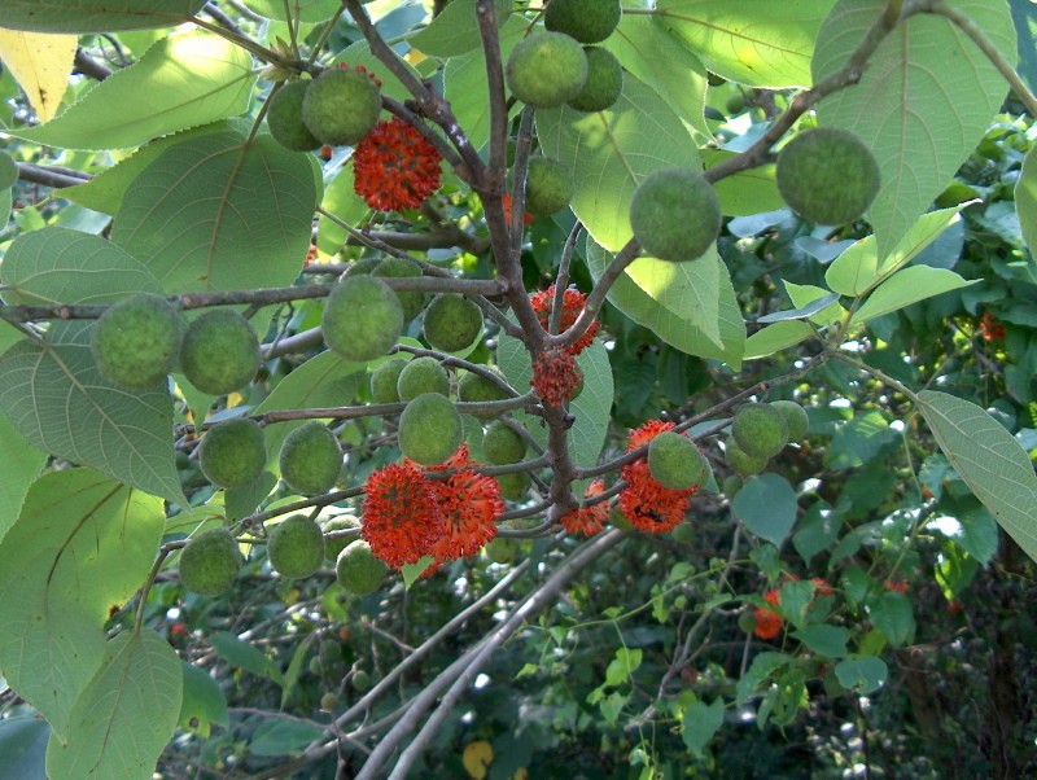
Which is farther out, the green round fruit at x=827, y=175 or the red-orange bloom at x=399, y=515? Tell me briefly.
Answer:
Looks like the red-orange bloom.
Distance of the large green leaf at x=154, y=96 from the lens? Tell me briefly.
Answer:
Roughly 41.2 cm.
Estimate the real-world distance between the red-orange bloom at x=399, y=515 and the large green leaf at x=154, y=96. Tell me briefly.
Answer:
I get 13.8 cm.
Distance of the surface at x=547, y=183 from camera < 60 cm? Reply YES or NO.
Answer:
YES
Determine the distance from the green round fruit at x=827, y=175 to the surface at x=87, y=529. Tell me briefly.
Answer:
The distance is about 23.7 cm.
